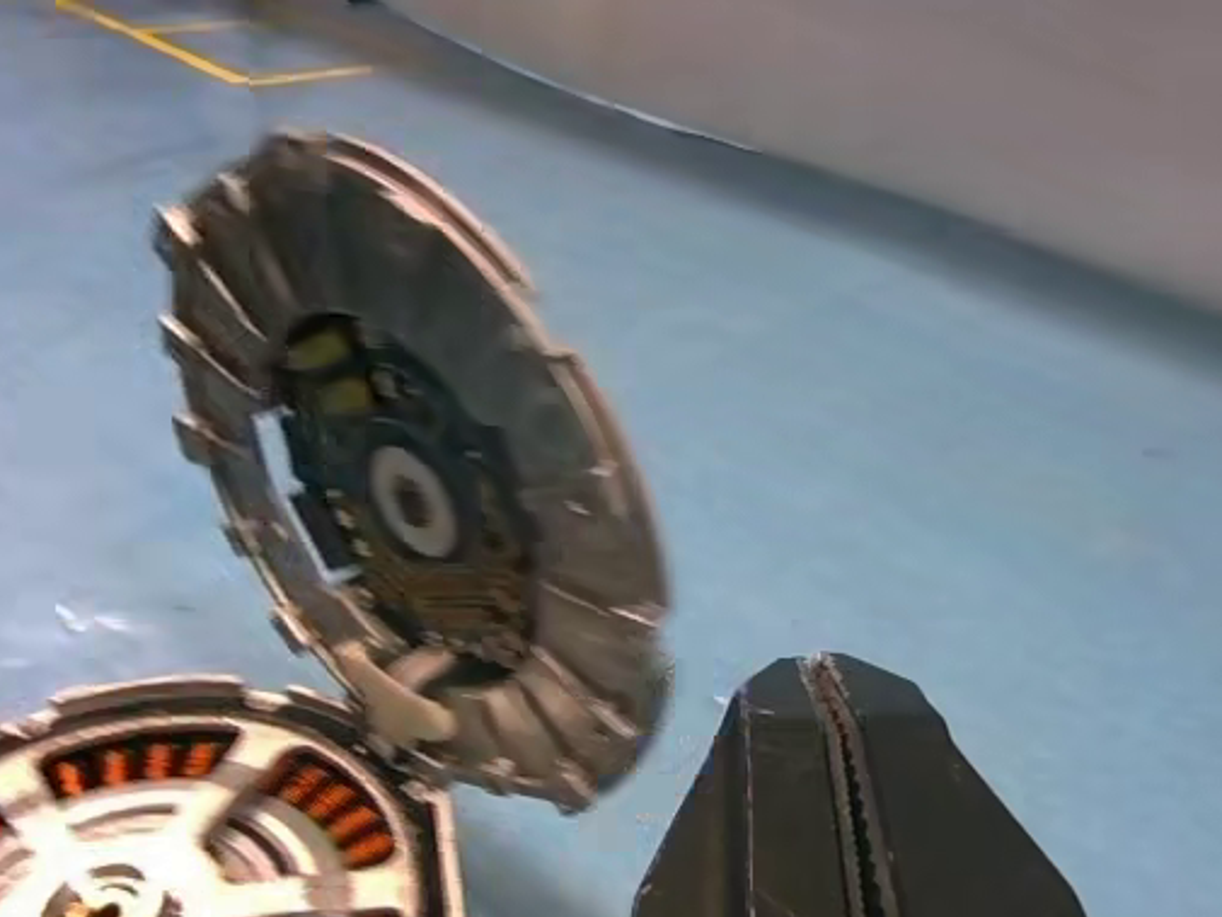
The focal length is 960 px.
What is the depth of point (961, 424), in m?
0.359
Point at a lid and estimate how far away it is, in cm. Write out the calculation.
Position in the image: (458, 550)
Opposite edges: (224, 173), (610, 779)
Span in pixels = √((610 − 224)² + (779 − 173)²) = 718 px
Real span ≈ 9.2 cm
Distance from the camera = focal length × real span ÷ span in pixels = 960 × 9.2 ÷ 718 = 12.3 cm
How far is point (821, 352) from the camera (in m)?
0.399
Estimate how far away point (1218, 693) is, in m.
0.255
